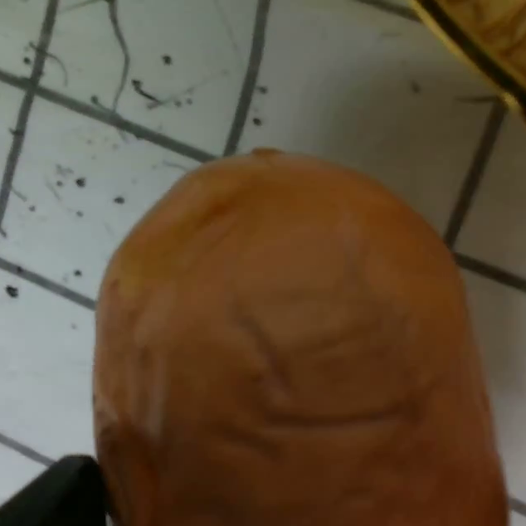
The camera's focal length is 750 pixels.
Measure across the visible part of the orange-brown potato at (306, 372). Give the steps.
Real size ≈ 5.5 cm
Endpoints: (94, 372), (482, 372)
Size in pixels = 482 − 94 = 388 px
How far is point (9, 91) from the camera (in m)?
0.165
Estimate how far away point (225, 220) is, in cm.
10.2
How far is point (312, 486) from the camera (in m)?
0.094
